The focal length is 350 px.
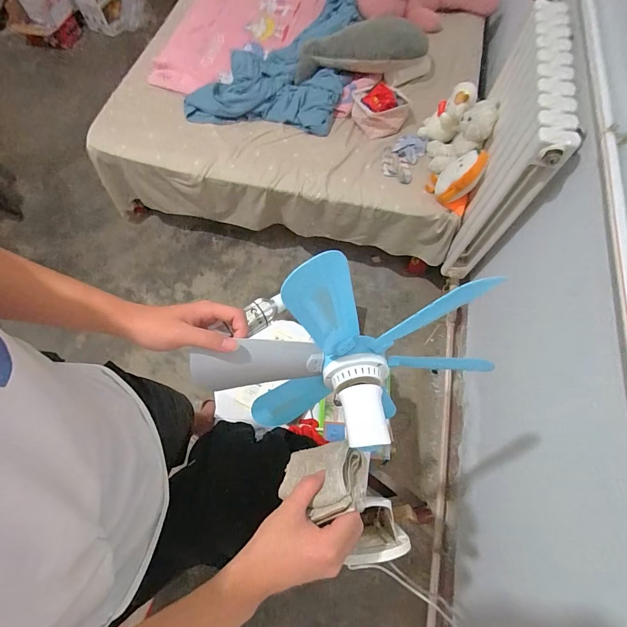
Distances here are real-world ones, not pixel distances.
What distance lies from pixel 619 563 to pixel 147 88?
6.973 feet

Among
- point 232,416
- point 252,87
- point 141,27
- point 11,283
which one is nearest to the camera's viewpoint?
point 11,283

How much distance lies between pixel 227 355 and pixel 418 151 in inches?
46.88

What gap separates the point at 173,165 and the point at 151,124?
0.18 m

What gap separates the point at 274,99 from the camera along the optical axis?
1357 mm

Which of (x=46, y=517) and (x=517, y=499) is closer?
(x=46, y=517)

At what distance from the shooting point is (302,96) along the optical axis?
135.3 centimetres

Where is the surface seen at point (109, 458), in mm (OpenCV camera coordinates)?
(-239, 169, 407)

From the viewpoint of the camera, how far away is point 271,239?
1.65 meters

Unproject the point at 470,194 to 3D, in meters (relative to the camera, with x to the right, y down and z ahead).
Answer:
(0.511, -0.389, 1.133)

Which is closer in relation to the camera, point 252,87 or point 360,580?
point 360,580

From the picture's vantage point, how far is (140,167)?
133.4cm

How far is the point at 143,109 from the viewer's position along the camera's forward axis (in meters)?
1.32

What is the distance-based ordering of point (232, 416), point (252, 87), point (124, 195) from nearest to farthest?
point (232, 416) → point (252, 87) → point (124, 195)

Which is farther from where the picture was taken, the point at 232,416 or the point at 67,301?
the point at 232,416

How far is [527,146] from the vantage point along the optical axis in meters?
0.85

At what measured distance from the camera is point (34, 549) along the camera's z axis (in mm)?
273

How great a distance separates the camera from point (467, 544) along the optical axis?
1.00m

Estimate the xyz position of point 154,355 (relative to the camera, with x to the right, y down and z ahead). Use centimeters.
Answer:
(-67.0, 17.7, 147.0)

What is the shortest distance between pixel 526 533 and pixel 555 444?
0.857ft

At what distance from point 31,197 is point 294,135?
1310 mm

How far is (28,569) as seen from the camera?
0.26 metres

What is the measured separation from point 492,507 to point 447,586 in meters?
0.26
